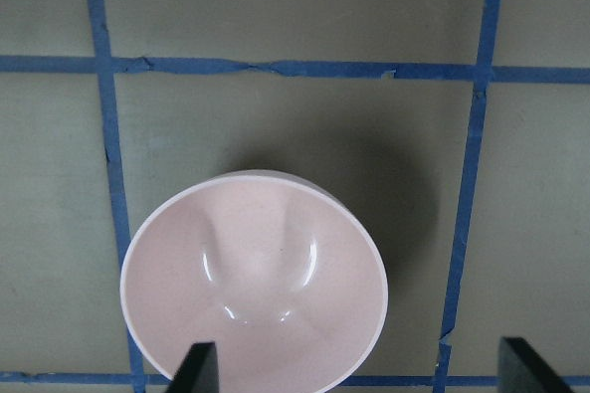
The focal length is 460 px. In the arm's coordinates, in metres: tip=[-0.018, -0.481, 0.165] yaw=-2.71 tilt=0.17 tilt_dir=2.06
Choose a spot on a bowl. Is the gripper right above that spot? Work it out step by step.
Bowl: pixel (255, 289)
Going straight down, the gripper lands at: (338, 222)
Gap right in the image ≈ -0.059 m
Gap up in the image ≈ -0.059 m
Image right, in the arm's axes = (cos(yaw), sin(yaw)) = (cos(-2.71), sin(-2.71)) = (-0.908, -0.418)
Image up, in the arm's axes = (-sin(yaw), cos(yaw)) = (0.418, -0.908)
Move = gap right × image right + gap up × image up = -0.059 × (-0.908, -0.418) + (-0.059) × (0.418, -0.908) = (0.029, 0.078) m
Target = tip + move = (-0.018, -0.481) + (0.029, 0.078) = (0.011, -0.403) m
Distance to move = √(0.029² + 0.078²) = 0.083 m
Lined up (within 0.02 m)? 0.083 ≥ 0.02, so no
